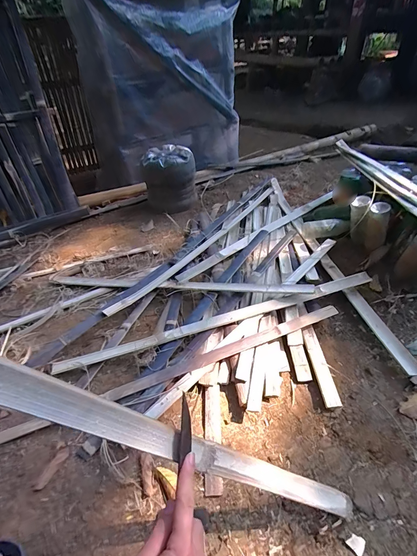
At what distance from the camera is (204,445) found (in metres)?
0.349

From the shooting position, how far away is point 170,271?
1.012 m

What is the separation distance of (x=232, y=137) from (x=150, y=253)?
47.00 inches

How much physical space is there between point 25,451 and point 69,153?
2.364 meters

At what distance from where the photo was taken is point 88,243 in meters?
1.314

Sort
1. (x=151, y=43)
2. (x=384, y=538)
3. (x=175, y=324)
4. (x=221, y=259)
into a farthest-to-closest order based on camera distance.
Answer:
(x=151, y=43) → (x=221, y=259) → (x=175, y=324) → (x=384, y=538)

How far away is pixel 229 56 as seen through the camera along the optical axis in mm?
1767

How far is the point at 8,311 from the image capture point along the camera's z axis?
1.001 m

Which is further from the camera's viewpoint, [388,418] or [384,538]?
[388,418]

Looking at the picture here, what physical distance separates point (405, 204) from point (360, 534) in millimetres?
810

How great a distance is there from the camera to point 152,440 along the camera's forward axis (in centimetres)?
30.8

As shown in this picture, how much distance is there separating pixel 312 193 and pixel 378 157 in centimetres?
38.2

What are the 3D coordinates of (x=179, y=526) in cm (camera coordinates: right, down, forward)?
(-2.7, 23.7, 27.3)

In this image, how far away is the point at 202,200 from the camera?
1.515 meters

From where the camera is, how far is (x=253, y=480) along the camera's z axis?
0.395 meters

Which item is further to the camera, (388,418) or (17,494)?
(388,418)

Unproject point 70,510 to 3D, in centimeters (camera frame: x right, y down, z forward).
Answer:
(-25.3, 42.5, 52.5)

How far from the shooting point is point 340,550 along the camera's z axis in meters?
0.461

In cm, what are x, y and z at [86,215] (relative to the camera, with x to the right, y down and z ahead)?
(-57.7, -29.3, 143.3)

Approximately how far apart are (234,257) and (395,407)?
62.6 centimetres

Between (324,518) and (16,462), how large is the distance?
1.967 ft

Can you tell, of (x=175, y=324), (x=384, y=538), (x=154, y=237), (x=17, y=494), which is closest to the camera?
(x=384, y=538)

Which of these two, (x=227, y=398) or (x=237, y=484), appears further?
(x=227, y=398)
